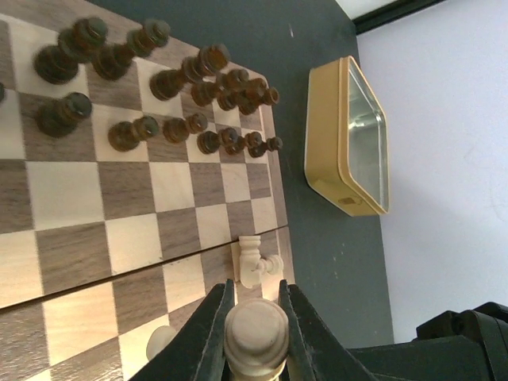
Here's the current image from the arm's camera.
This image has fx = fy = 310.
the pawn seen at column 125, row 135 measured width: 1.2 cm
estimated depth of the board seen at column 98, row 218: 15.2 cm
